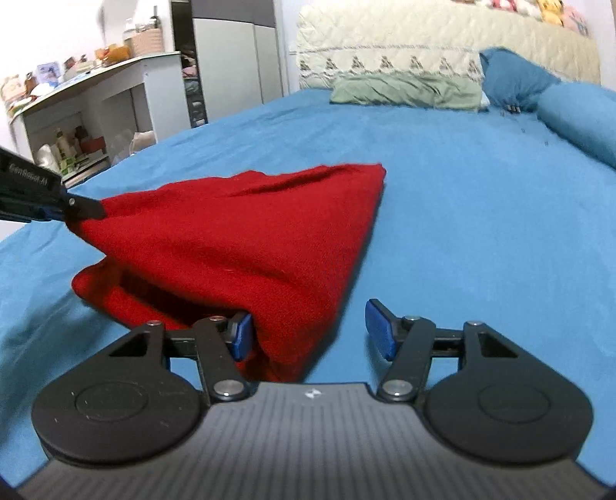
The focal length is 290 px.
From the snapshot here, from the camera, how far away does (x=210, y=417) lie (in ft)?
0.163

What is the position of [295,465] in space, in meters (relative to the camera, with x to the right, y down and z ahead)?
(-0.003, 0.039, 0.040)

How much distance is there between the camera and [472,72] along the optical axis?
3.520ft

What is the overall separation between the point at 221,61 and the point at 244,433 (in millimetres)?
1412

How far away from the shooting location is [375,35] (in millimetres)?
1176

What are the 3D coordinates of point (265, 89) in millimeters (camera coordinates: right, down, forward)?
(-271, -912, 1461)

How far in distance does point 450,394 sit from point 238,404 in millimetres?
47

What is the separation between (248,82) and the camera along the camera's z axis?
1298mm

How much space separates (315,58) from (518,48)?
3.713ft

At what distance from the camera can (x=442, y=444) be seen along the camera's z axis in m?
0.042

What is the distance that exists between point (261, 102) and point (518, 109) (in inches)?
52.34

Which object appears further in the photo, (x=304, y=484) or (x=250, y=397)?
(x=250, y=397)

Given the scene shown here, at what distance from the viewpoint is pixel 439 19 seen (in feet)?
3.329

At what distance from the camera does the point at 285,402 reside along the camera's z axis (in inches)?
2.24

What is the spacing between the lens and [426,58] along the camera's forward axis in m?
1.133

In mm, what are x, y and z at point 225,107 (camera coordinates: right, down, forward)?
(-400, -644, 1161)

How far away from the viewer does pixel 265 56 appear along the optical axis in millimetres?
1386

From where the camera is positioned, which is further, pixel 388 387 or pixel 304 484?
pixel 388 387

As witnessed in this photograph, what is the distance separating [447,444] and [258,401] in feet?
0.136

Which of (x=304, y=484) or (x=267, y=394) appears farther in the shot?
(x=267, y=394)

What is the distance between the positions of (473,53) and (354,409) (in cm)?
161.3
